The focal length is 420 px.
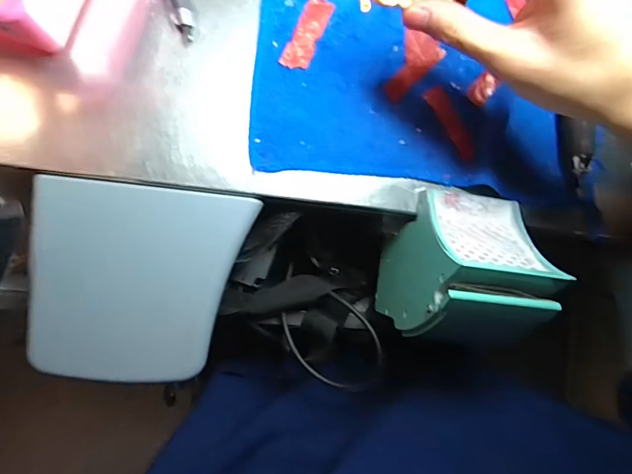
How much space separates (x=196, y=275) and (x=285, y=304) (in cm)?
11.2

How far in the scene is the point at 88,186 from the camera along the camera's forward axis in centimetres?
28.5

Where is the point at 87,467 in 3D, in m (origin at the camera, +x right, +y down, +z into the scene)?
(-0.521, 0.526, 0.949)

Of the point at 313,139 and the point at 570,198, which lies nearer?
the point at 313,139

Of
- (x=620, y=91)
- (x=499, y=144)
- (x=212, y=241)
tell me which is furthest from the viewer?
(x=499, y=144)

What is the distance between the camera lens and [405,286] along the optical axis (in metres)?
0.327

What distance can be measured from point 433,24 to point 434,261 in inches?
5.65

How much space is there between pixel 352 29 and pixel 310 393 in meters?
0.332

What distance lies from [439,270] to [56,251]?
0.260m

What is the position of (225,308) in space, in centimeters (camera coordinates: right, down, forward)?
(-8.2, 6.4, 37.9)

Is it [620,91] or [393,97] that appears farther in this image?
[393,97]

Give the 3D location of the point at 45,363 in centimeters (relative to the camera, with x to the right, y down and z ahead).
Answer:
(-19.1, 8.9, 29.4)

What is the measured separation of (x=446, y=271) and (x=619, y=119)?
125mm

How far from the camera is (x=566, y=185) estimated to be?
33.7cm

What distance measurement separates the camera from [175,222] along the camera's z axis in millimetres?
297

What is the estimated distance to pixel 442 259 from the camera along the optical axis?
0.891ft

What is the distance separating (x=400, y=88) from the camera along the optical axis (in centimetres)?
31.8

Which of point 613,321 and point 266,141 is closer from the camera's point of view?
point 266,141

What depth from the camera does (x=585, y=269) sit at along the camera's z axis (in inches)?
16.00

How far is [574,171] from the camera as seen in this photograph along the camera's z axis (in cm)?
33.2

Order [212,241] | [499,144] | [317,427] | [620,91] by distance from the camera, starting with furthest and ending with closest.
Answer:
[317,427]
[499,144]
[212,241]
[620,91]

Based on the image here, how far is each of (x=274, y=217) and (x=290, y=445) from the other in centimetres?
19.3

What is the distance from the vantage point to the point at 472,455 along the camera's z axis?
0.855 ft
